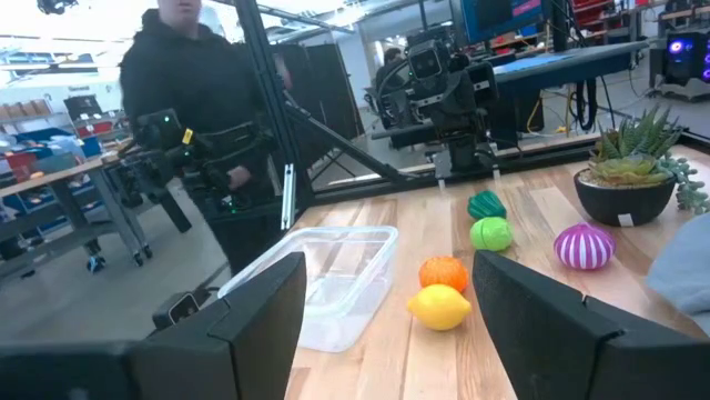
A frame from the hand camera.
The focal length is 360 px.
Gripper's leading side when heading for the orange fruit at (442,271), camera view: left or right?
Right.

Should someone who says the bright green toy veg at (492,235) appears right of the gripper in the wrist camera view be corrected?
No.

